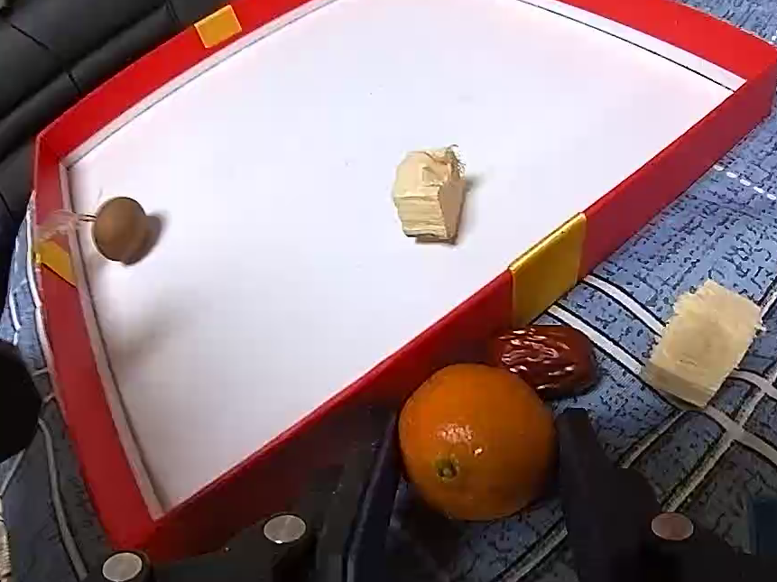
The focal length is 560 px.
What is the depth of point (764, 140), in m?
0.163
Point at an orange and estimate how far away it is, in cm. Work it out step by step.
Pixel: (476, 435)
Endpoints: (400, 441), (555, 441)
Size in pixels = 555 - 400 = 155 px
Actual size: about 2.9 cm
Depth = focal length * actual size / size in pixels = 560 * 2.9 / 155 = 10.5 cm
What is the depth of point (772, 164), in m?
0.156
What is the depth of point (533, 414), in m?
0.102
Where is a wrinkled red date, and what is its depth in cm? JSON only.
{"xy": [550, 358], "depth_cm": 11.9}
